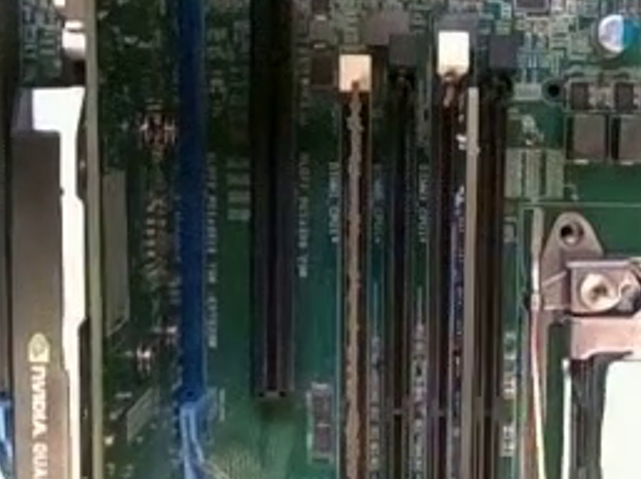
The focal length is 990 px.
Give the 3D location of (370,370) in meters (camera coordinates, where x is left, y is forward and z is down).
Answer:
(-0.011, 0.223, 0.030)

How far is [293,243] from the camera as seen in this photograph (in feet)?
0.727

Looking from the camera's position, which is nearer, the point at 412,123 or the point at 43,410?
the point at 43,410

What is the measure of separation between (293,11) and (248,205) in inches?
1.75

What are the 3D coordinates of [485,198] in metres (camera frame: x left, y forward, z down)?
(-0.037, 0.218, -0.009)

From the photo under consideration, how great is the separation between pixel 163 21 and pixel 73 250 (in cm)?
6.0

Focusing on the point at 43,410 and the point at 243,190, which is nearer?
the point at 43,410

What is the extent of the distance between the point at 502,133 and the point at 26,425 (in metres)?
0.116

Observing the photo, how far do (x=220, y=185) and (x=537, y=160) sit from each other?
0.235 feet

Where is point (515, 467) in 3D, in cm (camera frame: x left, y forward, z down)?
(-4.5, 22.4, 5.3)

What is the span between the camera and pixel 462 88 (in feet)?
0.693

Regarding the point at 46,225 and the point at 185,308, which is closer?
the point at 46,225

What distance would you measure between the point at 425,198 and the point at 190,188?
5.2cm

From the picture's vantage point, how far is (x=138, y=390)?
0.583ft

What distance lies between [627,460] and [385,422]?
0.055 meters

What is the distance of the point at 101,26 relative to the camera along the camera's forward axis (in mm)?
153

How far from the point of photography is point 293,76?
22.0cm

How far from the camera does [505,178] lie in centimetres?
21.8

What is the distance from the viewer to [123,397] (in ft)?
0.552

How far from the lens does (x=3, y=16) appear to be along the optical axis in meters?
0.214

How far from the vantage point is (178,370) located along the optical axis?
0.212 m
